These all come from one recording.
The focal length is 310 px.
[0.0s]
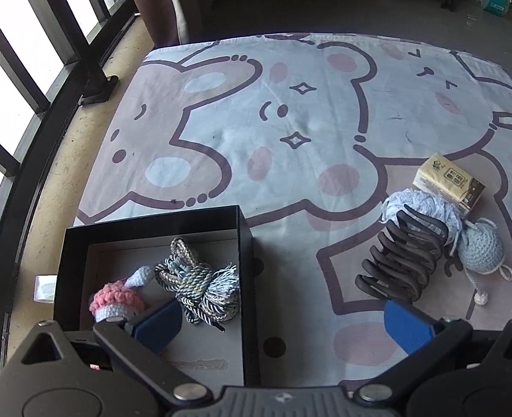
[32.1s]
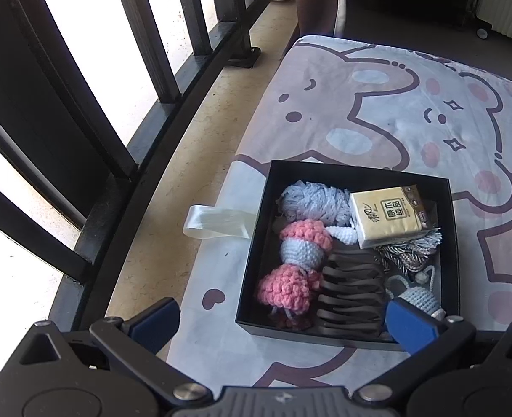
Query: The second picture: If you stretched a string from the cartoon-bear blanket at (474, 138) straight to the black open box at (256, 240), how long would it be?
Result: 0.375 m.
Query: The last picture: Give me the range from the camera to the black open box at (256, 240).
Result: 0.294 m.
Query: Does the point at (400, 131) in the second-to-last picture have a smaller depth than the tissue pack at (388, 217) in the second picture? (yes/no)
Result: No.
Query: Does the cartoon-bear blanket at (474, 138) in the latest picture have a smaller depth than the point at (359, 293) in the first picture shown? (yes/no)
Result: No.
